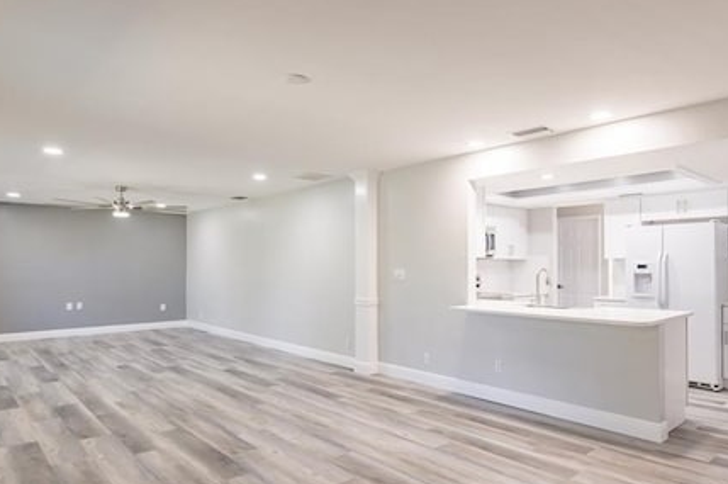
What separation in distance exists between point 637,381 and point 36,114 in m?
5.17

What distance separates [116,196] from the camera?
8.61m

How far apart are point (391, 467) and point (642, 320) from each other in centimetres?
227

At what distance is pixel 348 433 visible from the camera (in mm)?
4025

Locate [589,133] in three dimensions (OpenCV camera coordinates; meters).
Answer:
(1.89, -0.90, 4.10)

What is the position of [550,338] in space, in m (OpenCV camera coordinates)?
(1.71, 0.88, 4.41)

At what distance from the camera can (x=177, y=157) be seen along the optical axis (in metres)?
5.70

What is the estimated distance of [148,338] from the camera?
9.39m

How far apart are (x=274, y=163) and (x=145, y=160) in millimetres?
1390

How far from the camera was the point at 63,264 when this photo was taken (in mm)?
9926

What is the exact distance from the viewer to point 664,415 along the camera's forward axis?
12.0 feet

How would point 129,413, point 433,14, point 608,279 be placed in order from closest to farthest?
point 433,14 → point 129,413 → point 608,279

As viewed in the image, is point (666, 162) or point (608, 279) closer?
point (666, 162)

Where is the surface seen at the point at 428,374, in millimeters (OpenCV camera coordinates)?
(744, 1502, 5573)

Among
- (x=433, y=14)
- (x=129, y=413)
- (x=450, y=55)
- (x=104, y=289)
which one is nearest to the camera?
(x=433, y=14)

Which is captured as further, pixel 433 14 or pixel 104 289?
pixel 104 289

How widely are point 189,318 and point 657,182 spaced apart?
30.4 feet

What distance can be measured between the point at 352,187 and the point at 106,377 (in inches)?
150

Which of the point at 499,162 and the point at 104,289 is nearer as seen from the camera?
the point at 499,162

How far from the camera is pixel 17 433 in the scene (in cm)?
429

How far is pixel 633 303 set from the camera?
577 centimetres

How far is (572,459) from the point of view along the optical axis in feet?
10.9

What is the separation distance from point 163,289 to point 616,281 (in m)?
8.77
